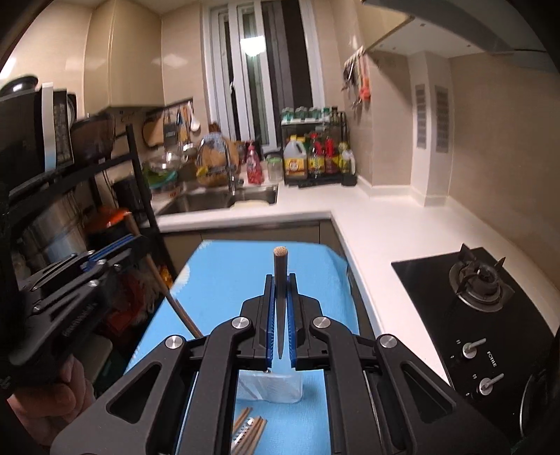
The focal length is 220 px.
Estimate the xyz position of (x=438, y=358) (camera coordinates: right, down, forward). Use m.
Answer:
(0.293, 0.238, 0.259)

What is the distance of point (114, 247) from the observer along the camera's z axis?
12.7cm

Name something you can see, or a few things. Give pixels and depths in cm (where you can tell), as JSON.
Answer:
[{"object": "black gas hob", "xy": [480, 280]}, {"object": "sink", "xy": [217, 200], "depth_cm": 129.2}, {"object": "bottle rack", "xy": [315, 157], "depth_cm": 118.0}]

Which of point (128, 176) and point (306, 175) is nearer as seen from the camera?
point (128, 176)

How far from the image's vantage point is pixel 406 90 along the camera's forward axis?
69.9 centimetres

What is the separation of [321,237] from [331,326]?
0.87m

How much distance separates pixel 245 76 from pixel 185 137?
23.51 inches

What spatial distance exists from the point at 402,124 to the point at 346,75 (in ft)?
1.51

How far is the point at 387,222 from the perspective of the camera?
72.8 centimetres

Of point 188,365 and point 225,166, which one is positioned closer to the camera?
point 188,365

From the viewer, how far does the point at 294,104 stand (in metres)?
1.27

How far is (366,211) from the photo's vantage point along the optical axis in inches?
32.76

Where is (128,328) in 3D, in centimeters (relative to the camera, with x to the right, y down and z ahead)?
(-65.8, 43.0, 69.1)

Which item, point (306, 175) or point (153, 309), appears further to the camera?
point (306, 175)

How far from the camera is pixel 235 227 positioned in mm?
925

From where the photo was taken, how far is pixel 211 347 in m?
0.06

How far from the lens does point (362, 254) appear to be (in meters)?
0.58

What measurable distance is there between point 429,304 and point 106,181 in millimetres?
1404
